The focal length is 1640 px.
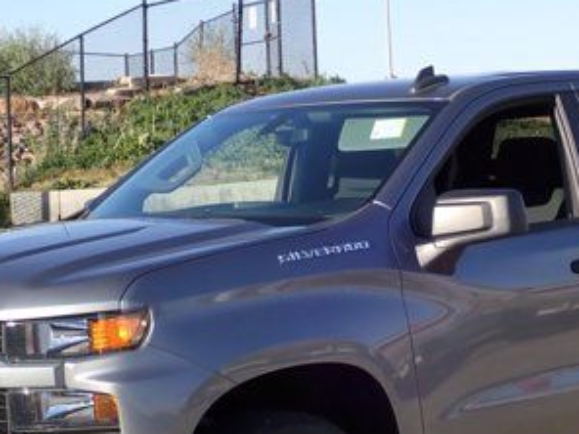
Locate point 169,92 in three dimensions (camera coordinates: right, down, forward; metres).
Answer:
(-2.01, -2.08, 27.75)

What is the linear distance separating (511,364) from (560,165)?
96 cm

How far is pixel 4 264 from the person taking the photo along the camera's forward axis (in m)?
5.22

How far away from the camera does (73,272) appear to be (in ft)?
16.5

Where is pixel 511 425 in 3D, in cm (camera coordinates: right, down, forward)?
(78, 73, 571)

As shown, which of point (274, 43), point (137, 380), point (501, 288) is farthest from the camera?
point (274, 43)

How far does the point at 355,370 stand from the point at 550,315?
0.88 m

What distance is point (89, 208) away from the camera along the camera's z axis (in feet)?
21.9

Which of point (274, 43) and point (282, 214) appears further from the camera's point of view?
point (274, 43)

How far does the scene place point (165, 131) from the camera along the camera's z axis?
26.2 m

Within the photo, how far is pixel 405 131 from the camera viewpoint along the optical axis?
596 centimetres

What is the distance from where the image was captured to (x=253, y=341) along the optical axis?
5.05m

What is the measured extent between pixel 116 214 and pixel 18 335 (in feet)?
4.98

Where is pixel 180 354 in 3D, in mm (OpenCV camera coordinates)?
(-324, 412, 4900)

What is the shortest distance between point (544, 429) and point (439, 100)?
4.18 ft

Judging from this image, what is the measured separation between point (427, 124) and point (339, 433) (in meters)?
1.29

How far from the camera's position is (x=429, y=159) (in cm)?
582

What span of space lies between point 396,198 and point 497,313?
540mm

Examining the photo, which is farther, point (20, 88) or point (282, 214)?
point (20, 88)

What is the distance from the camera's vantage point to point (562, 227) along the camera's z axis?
6.03m

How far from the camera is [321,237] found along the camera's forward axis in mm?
5382

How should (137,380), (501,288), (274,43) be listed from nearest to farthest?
(137,380), (501,288), (274,43)

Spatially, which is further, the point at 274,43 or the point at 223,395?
the point at 274,43
